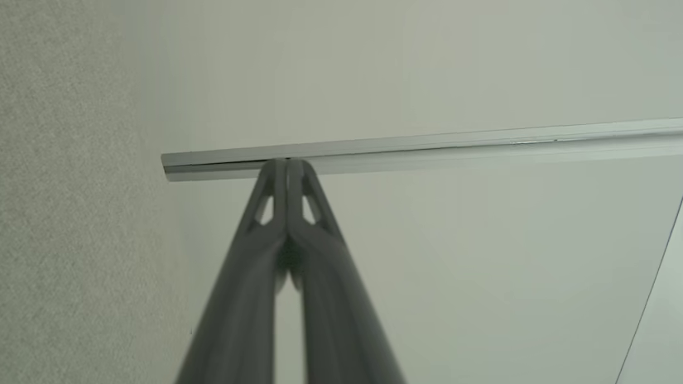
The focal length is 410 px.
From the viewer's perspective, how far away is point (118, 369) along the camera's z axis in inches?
11.63

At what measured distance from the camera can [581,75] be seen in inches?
25.26

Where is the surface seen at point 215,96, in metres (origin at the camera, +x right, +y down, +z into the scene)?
(-0.204, -0.156, 0.630)

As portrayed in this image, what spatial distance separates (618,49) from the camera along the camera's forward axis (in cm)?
62.4

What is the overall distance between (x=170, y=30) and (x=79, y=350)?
1.573 ft

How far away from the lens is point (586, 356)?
0.942 meters

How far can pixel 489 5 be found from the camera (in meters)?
0.583

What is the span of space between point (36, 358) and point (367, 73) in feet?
1.769

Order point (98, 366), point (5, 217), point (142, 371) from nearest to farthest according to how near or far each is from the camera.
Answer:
point (5, 217) < point (98, 366) < point (142, 371)

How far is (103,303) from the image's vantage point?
0.903 ft

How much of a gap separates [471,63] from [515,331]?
57.0 centimetres

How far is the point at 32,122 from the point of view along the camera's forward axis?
206 millimetres

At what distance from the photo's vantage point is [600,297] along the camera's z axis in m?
0.867

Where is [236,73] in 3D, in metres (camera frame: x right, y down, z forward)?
(-0.166, -0.189, 0.614)

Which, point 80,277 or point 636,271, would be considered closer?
point 80,277

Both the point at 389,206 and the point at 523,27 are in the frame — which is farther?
the point at 389,206

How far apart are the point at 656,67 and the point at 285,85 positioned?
1.879 feet

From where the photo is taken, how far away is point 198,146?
0.670 meters

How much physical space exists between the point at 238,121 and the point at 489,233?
1.616 ft

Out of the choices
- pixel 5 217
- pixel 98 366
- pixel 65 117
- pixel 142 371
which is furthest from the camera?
pixel 142 371

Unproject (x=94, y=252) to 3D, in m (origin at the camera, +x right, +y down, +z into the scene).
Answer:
(-0.169, 0.042, 0.267)

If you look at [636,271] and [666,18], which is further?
[636,271]

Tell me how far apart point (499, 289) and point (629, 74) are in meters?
0.437
